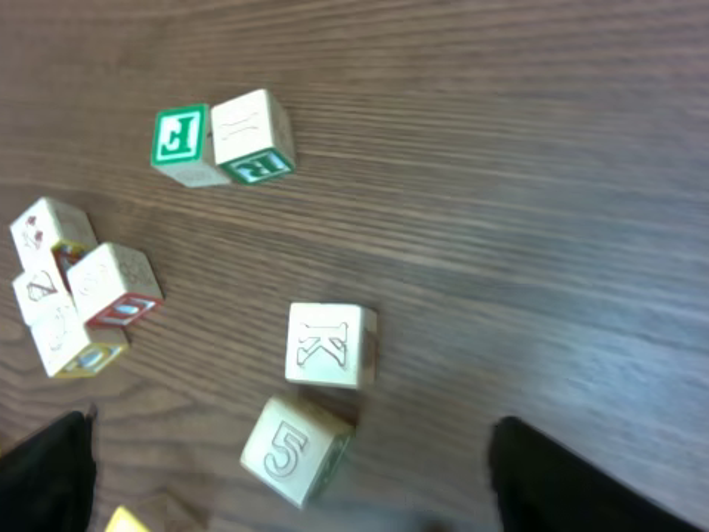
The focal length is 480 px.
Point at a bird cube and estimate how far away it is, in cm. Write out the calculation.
Location: (254, 148)
Edge pixels: (243, 95), (260, 181)
Size in the image = √((260 − 243)² + (181 − 95)²) = 88 px
Real size ≈ 4.1 cm
Depth = focal length × real size ÷ size in the image = 480 × 4.1 ÷ 88 = 22.4 cm
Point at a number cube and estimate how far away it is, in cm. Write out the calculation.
Location: (182, 148)
Edge pixels: (180, 109), (192, 186)
Size in the image = √((192 − 180)² + (186 − 109)²) = 78 px
Real size ≈ 3.9 cm
Depth = focal length × real size ÷ size in the image = 480 × 3.9 ÷ 78 = 24.0 cm
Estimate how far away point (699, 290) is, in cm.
16.9
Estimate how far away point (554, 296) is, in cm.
18.6
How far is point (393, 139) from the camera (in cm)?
22.5
